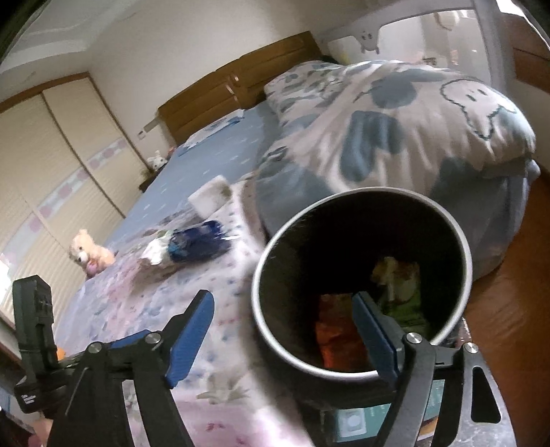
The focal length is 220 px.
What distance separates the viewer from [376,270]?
0.795 feet

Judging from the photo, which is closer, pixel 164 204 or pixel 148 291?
pixel 148 291

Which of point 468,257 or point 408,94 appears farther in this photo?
point 408,94

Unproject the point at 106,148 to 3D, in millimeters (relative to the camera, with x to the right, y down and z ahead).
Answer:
(-1850, -847, 1830)

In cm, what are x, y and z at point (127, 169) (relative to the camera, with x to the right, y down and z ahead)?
(-169.2, -63.4, 210.2)

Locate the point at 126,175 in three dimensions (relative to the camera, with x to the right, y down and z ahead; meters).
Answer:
(-1.677, -0.562, 2.066)

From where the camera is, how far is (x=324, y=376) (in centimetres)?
12.1

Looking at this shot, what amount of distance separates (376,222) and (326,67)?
1694mm

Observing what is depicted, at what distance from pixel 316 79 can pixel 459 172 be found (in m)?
1.26

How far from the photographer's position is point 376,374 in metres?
0.11

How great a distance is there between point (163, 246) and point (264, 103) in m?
1.93

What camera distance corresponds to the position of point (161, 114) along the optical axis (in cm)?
201.3

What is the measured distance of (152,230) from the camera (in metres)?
0.72

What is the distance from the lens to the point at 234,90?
1920 mm

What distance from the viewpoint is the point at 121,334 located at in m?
0.28

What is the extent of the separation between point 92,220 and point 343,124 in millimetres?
2103

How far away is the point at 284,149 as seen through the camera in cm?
40.6

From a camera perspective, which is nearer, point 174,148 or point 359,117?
point 359,117

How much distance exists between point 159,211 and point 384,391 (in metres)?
1.03

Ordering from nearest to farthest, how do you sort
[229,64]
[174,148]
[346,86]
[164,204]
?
[346,86] < [164,204] < [229,64] < [174,148]

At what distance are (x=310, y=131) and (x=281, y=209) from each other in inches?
7.37

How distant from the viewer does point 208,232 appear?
0.28 meters

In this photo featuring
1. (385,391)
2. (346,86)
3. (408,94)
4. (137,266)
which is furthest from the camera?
(346,86)
